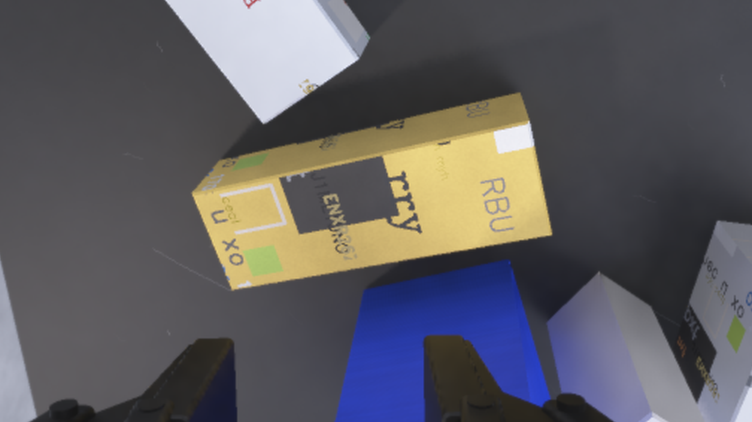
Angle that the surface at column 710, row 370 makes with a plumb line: 0 degrees
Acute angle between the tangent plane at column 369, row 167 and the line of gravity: 90 degrees
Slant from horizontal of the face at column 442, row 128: 90 degrees
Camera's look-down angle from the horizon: 61 degrees
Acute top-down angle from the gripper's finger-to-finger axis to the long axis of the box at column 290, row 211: 15 degrees
